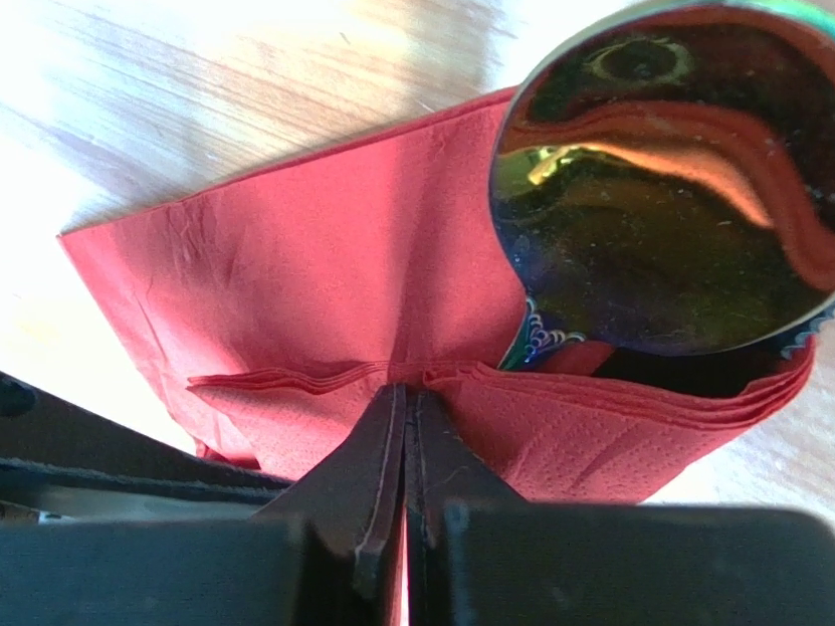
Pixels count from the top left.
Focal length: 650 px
Prompt: The napkin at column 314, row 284, left of the hand or right of it? Answer in JSON.
Response: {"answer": "left"}

Prompt: How far am I from the iridescent spoon, measured at the fingertips in centimetres? Answer in JSON.
Response: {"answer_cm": 8.5}

Prompt: what's the forward distance to the napkin from the fingertips along the tool axis
Give it in centimetres. Answer in JSON.
Response: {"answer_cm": 1.6}

